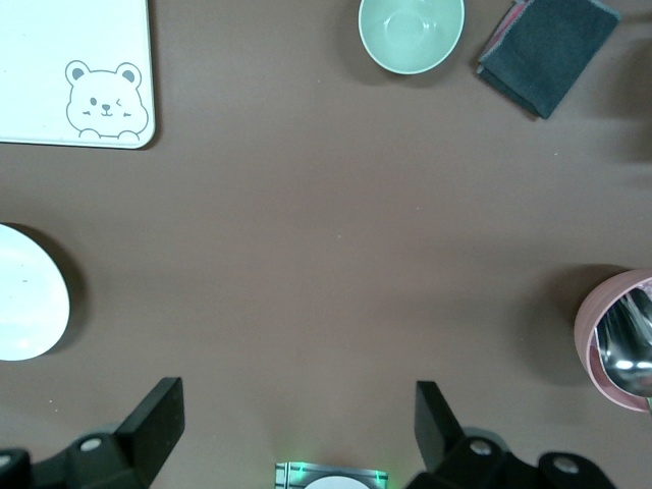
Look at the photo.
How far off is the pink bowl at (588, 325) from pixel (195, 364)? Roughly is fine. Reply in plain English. roughly 57 centimeters
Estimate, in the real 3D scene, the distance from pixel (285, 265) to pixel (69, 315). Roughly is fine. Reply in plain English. Straight line: 36 centimeters.
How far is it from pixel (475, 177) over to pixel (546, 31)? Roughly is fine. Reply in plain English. Straight line: 19 centimeters.
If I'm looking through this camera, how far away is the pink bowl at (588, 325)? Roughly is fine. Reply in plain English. The depth is 51 centimeters.
